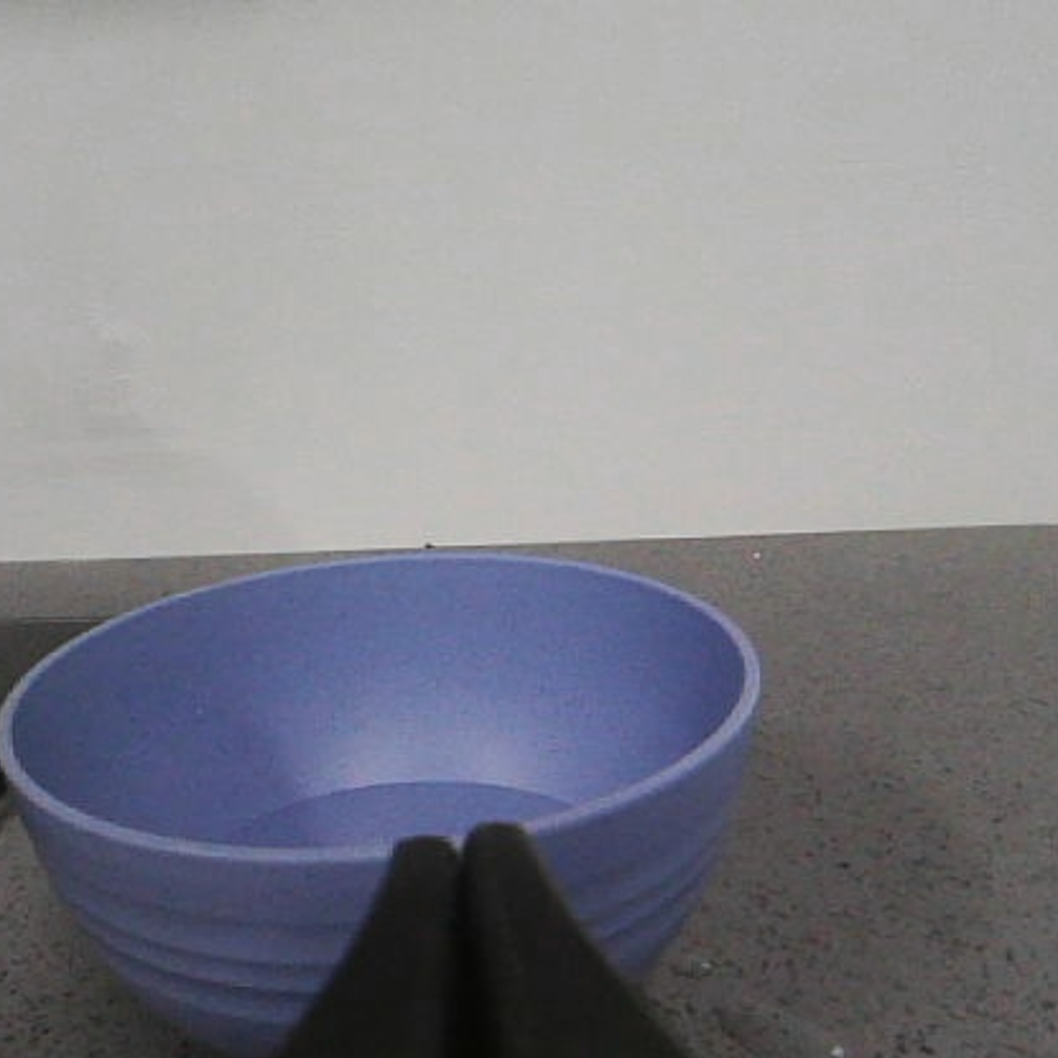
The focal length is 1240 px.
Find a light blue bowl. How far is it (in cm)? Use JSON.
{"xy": [220, 758], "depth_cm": 30.8}
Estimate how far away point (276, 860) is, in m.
0.183
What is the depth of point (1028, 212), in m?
0.531
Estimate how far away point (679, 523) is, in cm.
58.9
